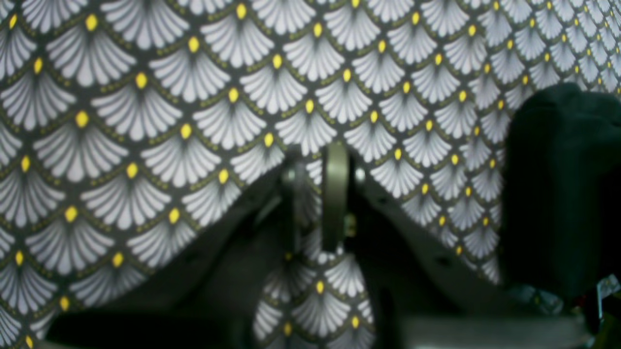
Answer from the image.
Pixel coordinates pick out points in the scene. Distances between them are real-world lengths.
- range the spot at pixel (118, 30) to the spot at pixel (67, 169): 0.063 m
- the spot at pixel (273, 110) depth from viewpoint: 0.132 m
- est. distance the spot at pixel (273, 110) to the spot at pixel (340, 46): 0.051 m
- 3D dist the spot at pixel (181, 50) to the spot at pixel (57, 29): 0.046 m
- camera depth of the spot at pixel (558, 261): 0.154 m
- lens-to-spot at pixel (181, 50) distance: 0.118 m
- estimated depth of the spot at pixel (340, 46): 0.140 m
